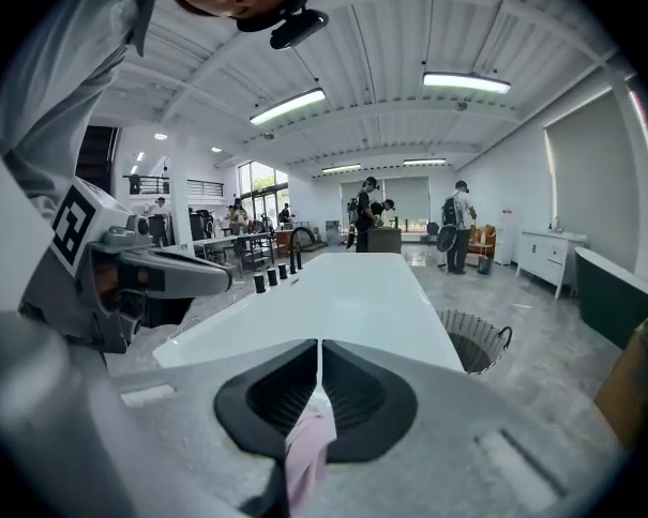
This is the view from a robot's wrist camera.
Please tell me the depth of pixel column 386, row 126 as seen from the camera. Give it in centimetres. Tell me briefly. In camera coordinates, pixel column 386, row 126 has a depth of 273.8 cm.
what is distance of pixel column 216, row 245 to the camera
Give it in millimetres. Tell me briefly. Seen from the camera, pixel column 216, row 245 lies at a depth of 2560 mm.
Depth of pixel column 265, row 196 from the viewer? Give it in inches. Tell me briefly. From the lens, pixel column 265, row 196 is about 202.7 in away.
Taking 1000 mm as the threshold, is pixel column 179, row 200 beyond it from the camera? Yes.
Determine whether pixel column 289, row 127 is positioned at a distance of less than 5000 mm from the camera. Yes.
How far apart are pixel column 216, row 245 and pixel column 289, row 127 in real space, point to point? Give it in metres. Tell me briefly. Measured point to point, pixel column 216, row 245 and pixel column 289, row 127 are 2.607 m apart.
